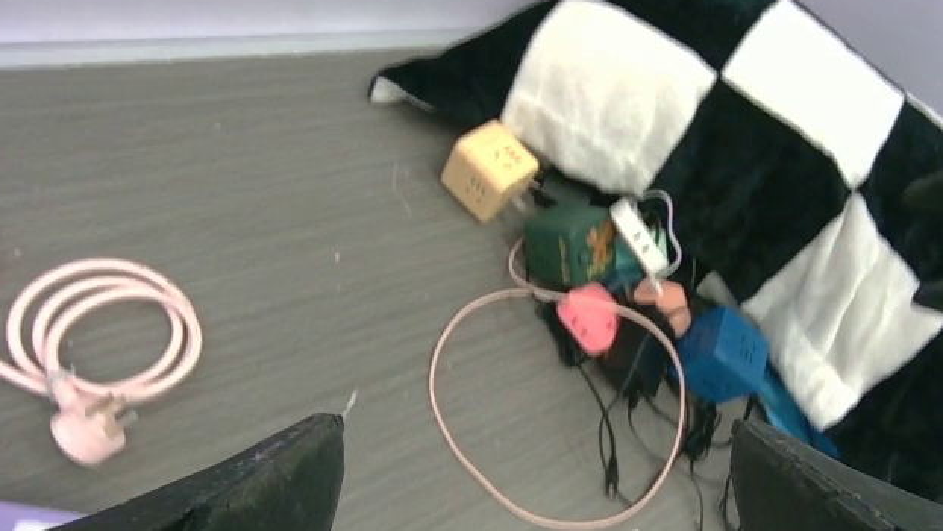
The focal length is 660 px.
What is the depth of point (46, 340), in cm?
39.3
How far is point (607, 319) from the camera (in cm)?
56.5
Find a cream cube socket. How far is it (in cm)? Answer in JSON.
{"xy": [490, 170], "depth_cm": 54.7}
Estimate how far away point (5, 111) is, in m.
0.456
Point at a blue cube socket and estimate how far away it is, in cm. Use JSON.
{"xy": [722, 348], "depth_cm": 55.4}
